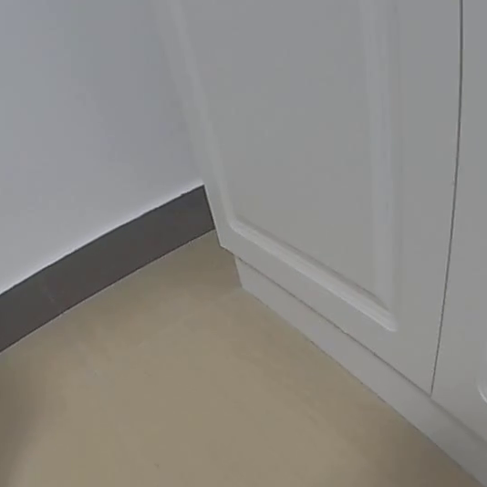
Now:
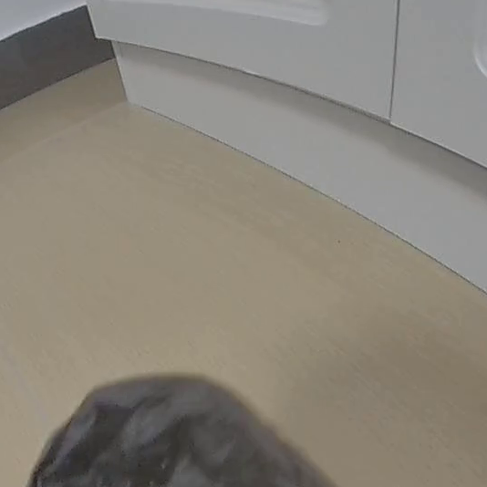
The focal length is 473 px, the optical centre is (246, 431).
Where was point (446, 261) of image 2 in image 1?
[464, 467]
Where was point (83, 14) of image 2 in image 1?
[202, 199]
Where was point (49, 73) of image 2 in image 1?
[171, 241]
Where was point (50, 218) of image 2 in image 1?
[200, 405]
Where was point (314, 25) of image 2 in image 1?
[387, 328]
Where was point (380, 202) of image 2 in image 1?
[425, 424]
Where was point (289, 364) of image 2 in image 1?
out of view
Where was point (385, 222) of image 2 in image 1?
[428, 434]
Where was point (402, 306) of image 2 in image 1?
out of view
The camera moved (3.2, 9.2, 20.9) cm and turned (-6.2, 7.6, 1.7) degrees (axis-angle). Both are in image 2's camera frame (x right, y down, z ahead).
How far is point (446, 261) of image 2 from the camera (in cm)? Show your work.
Match in image 1: (464, 467)
Lens distortion: too large to triangulate
Depth by eye ~ 29.1 cm
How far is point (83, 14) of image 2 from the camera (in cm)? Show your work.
Match in image 1: (202, 199)
Lens distortion: too large to triangulate
Depth by eye ~ 53.1 cm
